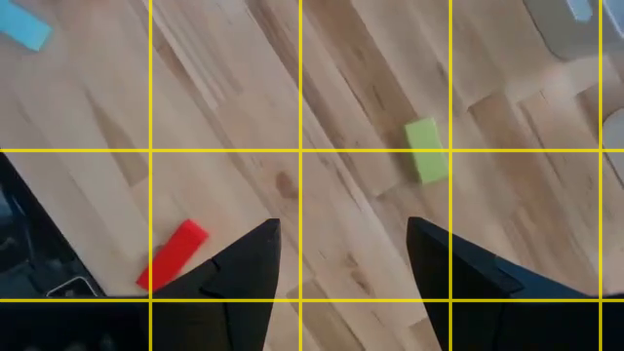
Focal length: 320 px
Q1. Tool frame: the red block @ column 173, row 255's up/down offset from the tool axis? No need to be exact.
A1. 142 millimetres down

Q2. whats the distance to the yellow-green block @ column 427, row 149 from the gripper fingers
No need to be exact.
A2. 225 millimetres

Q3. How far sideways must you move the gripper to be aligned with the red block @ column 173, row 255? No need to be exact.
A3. 165 millimetres left

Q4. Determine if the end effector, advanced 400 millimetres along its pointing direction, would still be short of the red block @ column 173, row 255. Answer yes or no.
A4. no

